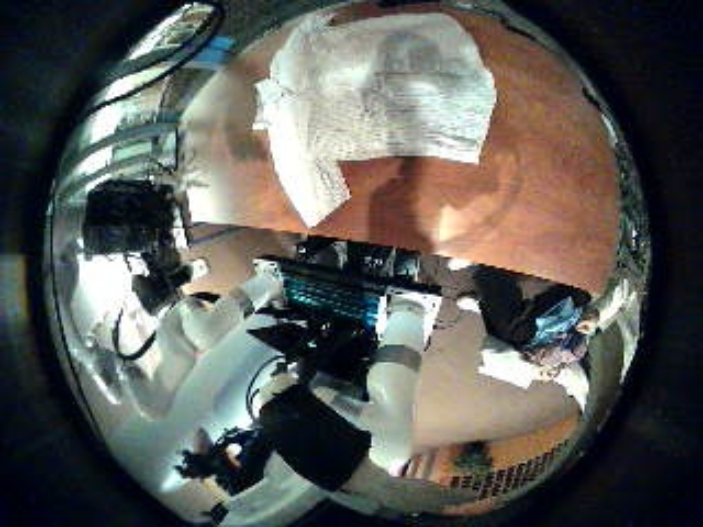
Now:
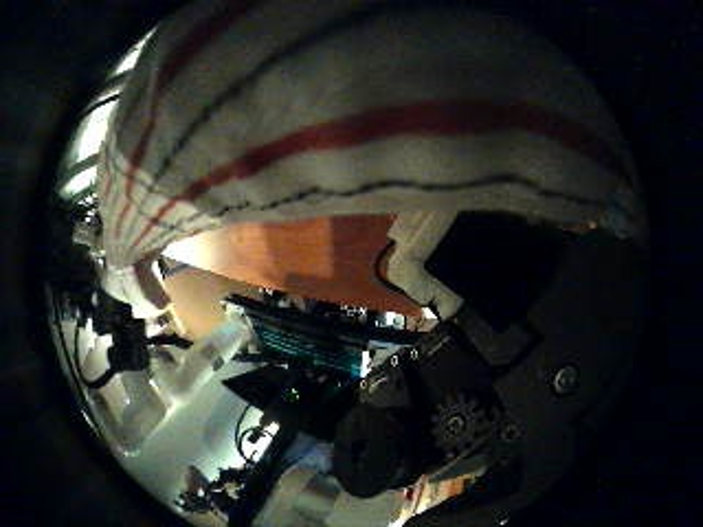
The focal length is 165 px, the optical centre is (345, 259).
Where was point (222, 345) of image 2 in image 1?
[254, 294]
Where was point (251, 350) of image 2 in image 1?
[276, 305]
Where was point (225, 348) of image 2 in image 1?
[256, 296]
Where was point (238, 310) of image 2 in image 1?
[271, 266]
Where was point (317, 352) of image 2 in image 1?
[339, 301]
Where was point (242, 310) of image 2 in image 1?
[275, 265]
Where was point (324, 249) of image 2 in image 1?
[364, 200]
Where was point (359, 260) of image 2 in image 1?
[388, 207]
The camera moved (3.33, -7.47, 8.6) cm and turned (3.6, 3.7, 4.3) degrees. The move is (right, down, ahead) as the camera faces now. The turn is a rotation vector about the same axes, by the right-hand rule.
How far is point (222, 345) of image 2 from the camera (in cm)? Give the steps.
In image 1: (254, 294)
Lens distortion: too large to triangulate
Depth ~ 34.3 cm
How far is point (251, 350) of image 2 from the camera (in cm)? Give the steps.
In image 1: (276, 305)
Lens distortion: too large to triangulate
Depth ~ 46.1 cm
